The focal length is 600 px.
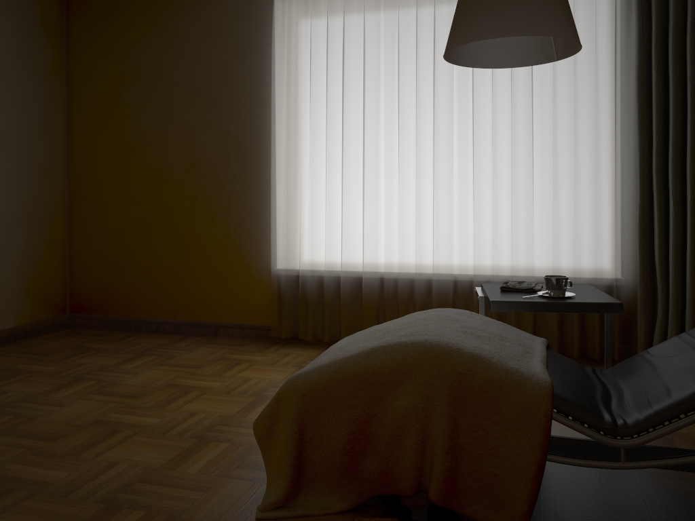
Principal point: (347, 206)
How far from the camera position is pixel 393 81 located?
3610 mm

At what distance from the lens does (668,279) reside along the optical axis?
302 cm

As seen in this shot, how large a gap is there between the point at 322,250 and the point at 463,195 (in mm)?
945

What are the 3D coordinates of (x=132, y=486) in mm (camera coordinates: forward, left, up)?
(1937, 696, -904)

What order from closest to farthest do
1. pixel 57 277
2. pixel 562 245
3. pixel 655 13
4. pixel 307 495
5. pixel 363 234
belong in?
pixel 307 495
pixel 655 13
pixel 562 245
pixel 363 234
pixel 57 277

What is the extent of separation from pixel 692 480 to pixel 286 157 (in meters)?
2.67

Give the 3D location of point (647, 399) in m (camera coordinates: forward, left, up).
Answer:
(1.67, -0.84, -0.54)

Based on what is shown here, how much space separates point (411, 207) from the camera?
3.60 meters

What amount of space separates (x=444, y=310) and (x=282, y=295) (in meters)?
1.80

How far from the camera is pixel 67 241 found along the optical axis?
4.44 meters

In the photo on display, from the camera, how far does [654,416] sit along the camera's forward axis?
1.56 metres

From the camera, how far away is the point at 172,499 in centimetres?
185

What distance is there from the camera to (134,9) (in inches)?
167

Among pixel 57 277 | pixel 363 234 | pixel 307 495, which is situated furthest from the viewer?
pixel 57 277

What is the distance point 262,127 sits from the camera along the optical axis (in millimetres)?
3965

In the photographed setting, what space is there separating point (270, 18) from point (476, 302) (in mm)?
2233

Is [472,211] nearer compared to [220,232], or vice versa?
[472,211]

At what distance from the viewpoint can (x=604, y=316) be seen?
2.57 m

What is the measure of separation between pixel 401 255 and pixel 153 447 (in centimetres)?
181

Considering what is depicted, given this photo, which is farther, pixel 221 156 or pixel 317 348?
pixel 221 156

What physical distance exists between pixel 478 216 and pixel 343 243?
830mm

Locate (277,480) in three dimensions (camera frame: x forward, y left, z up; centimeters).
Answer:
(180, 21, -82)

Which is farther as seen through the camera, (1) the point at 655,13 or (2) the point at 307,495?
(1) the point at 655,13
